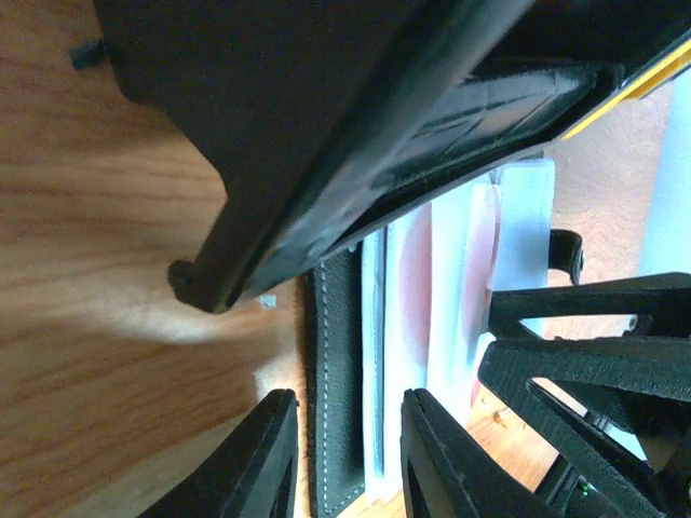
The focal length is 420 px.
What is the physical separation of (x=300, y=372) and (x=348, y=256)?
32mm

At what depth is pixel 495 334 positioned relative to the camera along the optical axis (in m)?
0.17

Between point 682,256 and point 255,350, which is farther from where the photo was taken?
point 682,256

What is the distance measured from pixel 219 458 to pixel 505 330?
0.14m

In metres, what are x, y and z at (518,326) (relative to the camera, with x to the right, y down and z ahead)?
(0.072, 0.027, 0.171)

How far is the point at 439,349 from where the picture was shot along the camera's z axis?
0.13 metres

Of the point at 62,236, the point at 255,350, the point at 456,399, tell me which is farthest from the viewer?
the point at 456,399

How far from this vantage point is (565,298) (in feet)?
0.53

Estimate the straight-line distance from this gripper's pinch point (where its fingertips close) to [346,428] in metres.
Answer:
0.03

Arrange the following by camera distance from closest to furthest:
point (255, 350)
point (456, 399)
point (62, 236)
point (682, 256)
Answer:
point (62, 236), point (255, 350), point (456, 399), point (682, 256)

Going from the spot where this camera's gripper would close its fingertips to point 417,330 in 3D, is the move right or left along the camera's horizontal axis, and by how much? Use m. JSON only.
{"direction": "right", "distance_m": 0.020}

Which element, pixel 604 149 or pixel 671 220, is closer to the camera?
pixel 604 149

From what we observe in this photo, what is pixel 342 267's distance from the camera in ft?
0.35

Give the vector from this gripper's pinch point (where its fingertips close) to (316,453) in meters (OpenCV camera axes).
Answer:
(-0.008, 0.017, 0.017)

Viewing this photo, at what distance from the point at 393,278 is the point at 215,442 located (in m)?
0.06

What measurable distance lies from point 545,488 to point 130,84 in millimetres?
436

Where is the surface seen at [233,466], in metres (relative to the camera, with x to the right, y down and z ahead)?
(-0.016, 0.030, 0.061)

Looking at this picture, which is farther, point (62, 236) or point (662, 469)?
point (662, 469)

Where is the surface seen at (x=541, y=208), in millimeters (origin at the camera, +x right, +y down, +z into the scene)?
(83, -21, 174)

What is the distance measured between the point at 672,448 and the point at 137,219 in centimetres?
17.0

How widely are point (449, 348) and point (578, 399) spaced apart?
7.8cm

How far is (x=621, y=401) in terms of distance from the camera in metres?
0.16

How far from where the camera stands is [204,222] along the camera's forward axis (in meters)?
0.08

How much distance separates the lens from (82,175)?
2.49 inches

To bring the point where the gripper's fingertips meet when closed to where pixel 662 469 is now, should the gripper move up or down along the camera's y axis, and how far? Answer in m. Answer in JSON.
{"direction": "down", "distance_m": 0.028}

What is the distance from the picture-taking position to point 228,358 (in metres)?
0.09

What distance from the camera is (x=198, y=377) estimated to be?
0.09m
